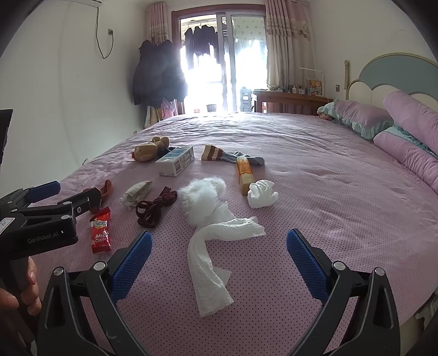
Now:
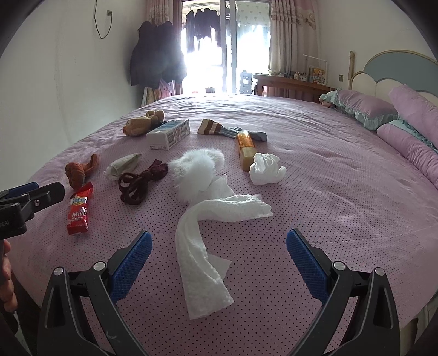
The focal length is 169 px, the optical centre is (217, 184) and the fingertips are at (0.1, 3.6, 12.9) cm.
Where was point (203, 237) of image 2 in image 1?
[209, 253]
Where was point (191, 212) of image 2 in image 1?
[199, 234]
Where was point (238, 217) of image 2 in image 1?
[237, 236]
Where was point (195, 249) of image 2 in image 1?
[204, 262]
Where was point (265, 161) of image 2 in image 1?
[260, 188]
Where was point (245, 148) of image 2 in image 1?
[243, 174]
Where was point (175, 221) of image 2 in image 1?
[186, 241]
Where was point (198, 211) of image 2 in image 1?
[204, 233]
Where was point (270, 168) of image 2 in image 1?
[264, 194]
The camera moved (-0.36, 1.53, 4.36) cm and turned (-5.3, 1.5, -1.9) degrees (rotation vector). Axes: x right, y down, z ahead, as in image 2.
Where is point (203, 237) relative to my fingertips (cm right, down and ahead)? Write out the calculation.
Same point in image 1: (209, 253)
Lens distortion: small
Without the rotation = (209, 253) rotated by (5.3, -1.5, 1.9) degrees = (203, 235)
Shift in y = 235 - 237 = -2 px, too small to triangulate
Depth by eye: about 17.0 cm
Right of the camera: about -1.5 cm
Down from the camera: about 5.5 cm
Offset = (right, down, depth) - fingertips = (-1.5, 5.5, 17.0) - (0.1, 3.6, 12.9) = (-1.6, 1.9, 4.1) cm
Between the fingers? no
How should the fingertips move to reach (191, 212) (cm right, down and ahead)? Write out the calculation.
Same point in image 1: (199, 234)
Lens distortion: small
Without the rotation = (199, 234) rotated by (5.3, -1.5, 1.9) degrees = (194, 217)
Shift in y = 217 - 212 = 5 px, too small to triangulate
Depth by eye: about 16.3 cm
Right of the camera = (x - centre x) * depth / focal length = (191 - 217) * 16.3 / 169 = -2.5 cm
Down from the camera = (y - centre y) * depth / focal length = (212 - 184) * 16.3 / 169 = 2.7 cm
Offset = (right, down, depth) - fingertips = (-2.5, 2.7, 16.3) - (0.1, 3.6, 12.9) = (-2.6, -0.9, 3.4) cm
Between the fingers? no
